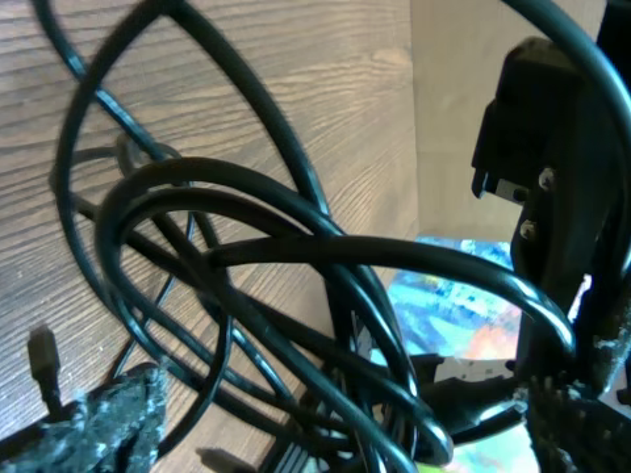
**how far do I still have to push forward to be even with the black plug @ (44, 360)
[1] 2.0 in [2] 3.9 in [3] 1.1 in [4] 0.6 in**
[2] 3.9 in

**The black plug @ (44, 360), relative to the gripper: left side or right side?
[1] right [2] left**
[2] left

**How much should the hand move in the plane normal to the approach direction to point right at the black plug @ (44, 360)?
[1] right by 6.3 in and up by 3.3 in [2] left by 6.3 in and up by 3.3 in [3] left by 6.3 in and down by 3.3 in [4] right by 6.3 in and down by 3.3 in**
[3] left by 6.3 in and down by 3.3 in

